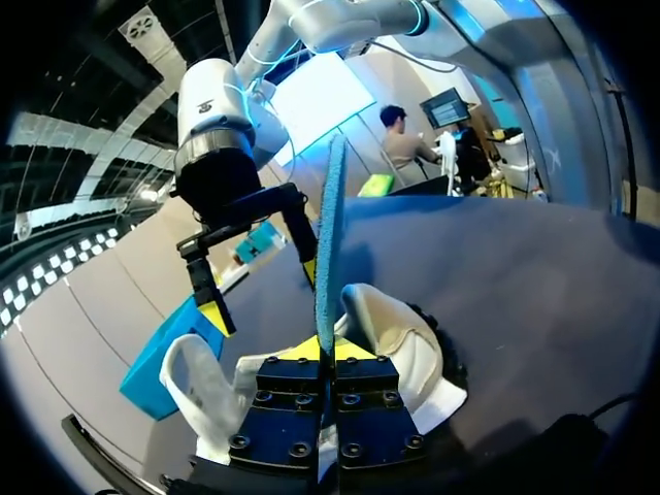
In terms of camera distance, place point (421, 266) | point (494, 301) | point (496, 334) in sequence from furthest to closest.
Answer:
point (421, 266)
point (494, 301)
point (496, 334)

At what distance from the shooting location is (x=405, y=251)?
1.149ft

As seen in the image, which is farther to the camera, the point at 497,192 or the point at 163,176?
the point at 163,176

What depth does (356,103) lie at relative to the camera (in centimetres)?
143.5

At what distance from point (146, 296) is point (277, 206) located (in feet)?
8.196

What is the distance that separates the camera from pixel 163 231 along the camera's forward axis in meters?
2.079

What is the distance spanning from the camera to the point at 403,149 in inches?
60.84

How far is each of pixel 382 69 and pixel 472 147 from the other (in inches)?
52.93

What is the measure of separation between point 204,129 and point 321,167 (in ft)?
6.430

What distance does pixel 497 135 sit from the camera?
3.820 ft

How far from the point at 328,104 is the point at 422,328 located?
6.132ft

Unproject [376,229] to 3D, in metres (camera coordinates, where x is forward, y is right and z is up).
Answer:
(0.501, 0.114, 0.054)

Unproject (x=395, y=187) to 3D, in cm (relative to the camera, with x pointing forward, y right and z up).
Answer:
(186.0, 61.2, 59.6)

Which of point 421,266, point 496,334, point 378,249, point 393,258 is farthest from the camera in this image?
point 378,249

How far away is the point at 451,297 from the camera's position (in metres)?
0.213

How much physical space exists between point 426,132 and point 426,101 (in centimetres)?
38.8

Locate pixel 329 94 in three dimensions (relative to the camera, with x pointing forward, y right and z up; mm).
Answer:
(1439, 10, 1290)

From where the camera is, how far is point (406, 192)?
95.4 cm

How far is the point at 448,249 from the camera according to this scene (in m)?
0.282

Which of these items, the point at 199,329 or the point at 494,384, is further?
the point at 199,329

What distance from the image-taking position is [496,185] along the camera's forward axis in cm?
158.9

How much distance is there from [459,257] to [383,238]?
20.2 centimetres

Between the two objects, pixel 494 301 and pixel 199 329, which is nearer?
pixel 494 301
